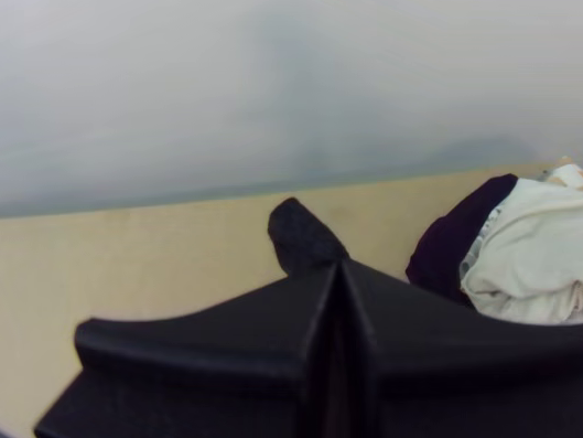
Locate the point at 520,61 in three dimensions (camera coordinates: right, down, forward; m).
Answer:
(0.299, -0.203, 0.400)

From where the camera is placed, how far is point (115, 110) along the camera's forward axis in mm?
426

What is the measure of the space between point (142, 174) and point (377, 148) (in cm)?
33.3

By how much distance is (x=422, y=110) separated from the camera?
1.506 ft

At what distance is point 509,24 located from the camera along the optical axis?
359 mm

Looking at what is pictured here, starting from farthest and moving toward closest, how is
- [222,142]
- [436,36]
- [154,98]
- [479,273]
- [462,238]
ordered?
[222,142], [154,98], [436,36], [462,238], [479,273]

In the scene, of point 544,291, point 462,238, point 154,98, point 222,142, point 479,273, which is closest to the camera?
point 544,291

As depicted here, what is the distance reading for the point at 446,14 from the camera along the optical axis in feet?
1.160

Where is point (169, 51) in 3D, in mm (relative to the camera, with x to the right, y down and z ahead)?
(-141, -179, 374)

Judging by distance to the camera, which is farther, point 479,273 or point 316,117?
point 316,117

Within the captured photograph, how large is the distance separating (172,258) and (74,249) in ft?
0.538

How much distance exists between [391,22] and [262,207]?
10.57 inches

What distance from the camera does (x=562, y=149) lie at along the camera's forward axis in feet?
1.760

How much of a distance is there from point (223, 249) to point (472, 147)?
38.6 centimetres

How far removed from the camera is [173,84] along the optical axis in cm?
40.7

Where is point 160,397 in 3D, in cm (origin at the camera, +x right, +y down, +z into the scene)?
(-1.6, 2.2, 4.0)

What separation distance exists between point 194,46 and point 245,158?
0.171m

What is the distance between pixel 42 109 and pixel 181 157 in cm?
21.1

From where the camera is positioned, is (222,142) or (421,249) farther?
(222,142)

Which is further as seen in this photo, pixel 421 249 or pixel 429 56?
pixel 429 56

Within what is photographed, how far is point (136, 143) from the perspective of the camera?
0.467m

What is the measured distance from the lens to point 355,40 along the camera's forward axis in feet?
1.245

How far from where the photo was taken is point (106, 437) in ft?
0.109
